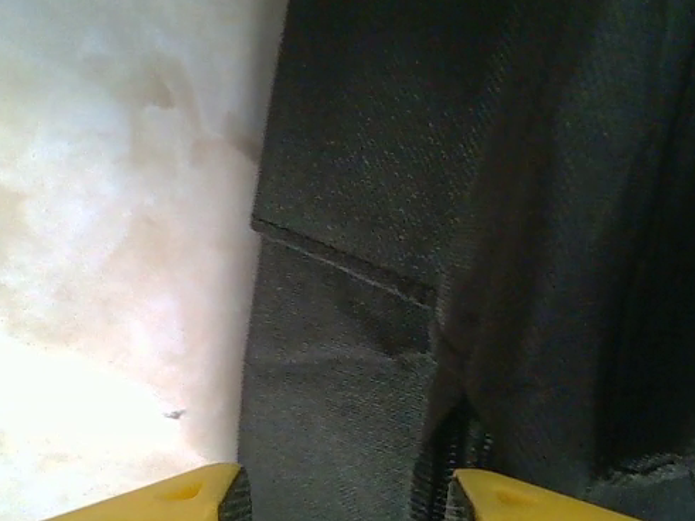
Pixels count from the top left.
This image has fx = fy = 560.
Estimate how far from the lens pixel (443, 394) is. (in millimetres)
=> 97 mm.
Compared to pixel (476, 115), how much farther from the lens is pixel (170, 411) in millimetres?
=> 94 mm.
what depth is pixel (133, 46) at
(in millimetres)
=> 148 mm.
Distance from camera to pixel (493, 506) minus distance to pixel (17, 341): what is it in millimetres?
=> -84 mm.
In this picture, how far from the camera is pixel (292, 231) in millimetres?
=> 143 mm.
